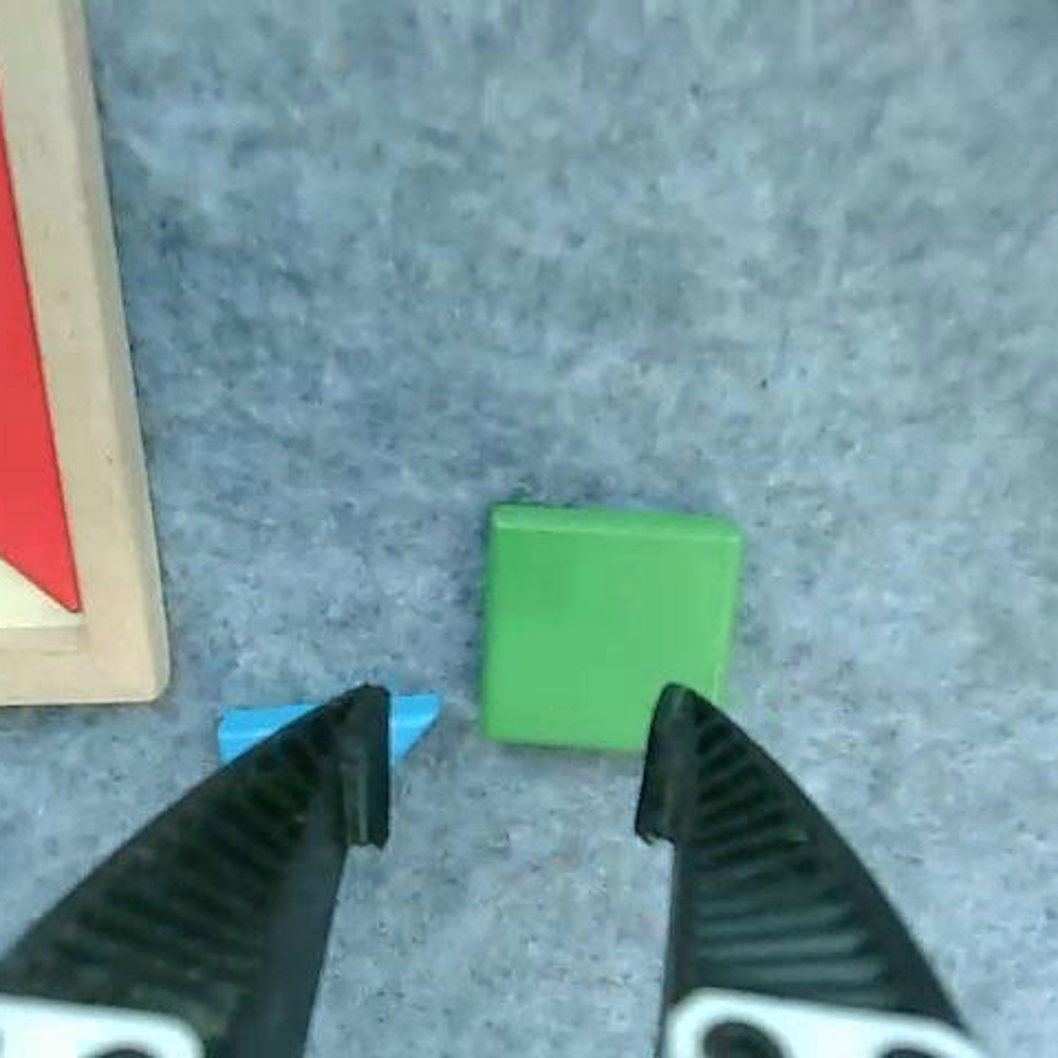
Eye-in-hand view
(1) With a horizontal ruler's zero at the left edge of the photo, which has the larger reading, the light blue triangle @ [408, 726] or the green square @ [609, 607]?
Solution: the green square
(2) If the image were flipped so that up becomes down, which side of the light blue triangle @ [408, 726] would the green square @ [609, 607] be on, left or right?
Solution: right
